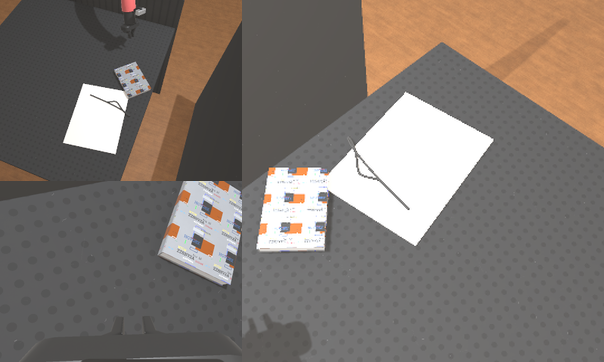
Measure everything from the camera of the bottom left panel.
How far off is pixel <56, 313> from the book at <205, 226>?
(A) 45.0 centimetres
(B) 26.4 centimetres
(B) 26.4 centimetres
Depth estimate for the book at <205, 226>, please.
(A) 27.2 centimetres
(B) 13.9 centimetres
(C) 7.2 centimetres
(A) 27.2 centimetres
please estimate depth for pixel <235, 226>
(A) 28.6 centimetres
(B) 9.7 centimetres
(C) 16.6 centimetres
(A) 28.6 centimetres
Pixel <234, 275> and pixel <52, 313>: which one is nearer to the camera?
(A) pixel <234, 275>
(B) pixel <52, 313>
(B) pixel <52, 313>
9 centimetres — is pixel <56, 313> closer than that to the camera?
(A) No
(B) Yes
(A) No
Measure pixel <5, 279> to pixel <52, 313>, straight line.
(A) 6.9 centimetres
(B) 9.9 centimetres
(A) 6.9 centimetres
